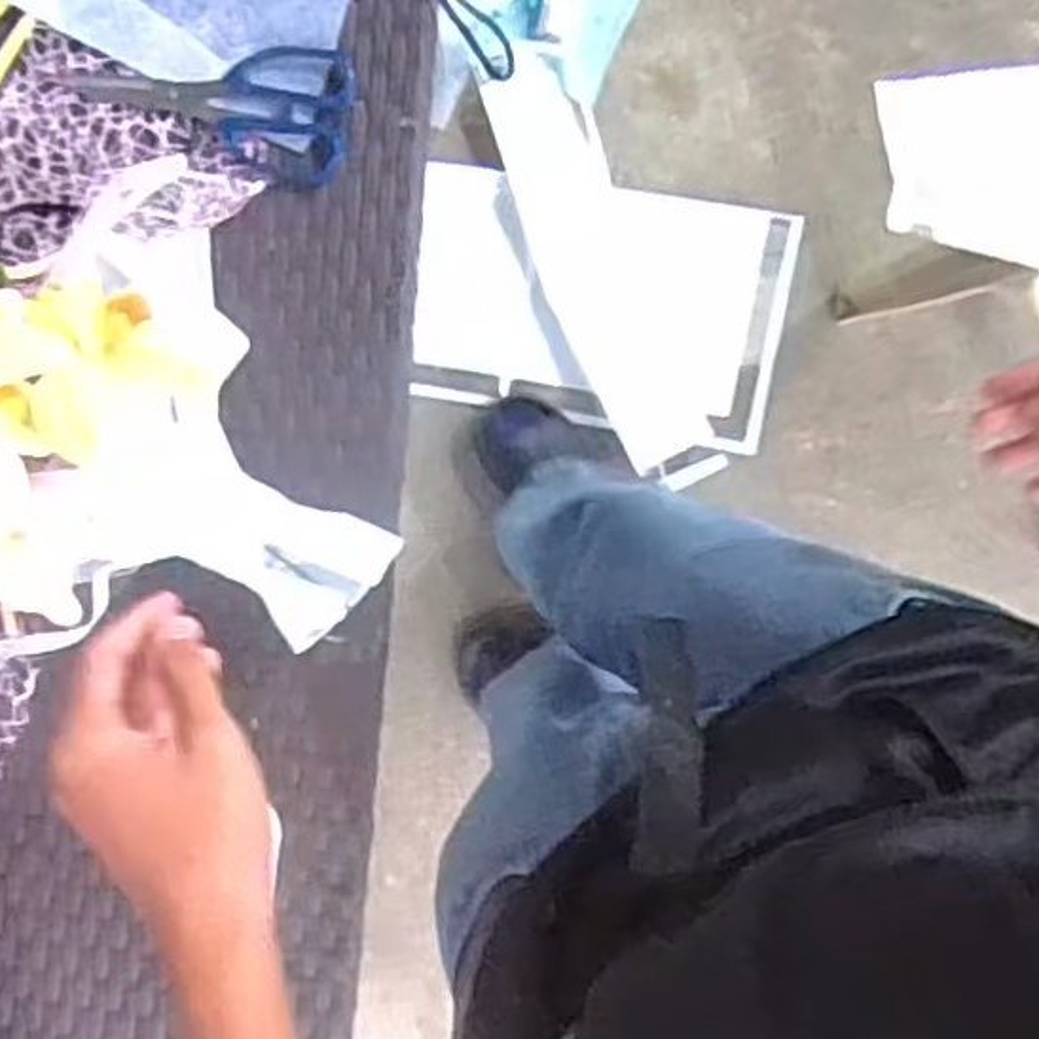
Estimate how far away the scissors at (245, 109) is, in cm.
72.2
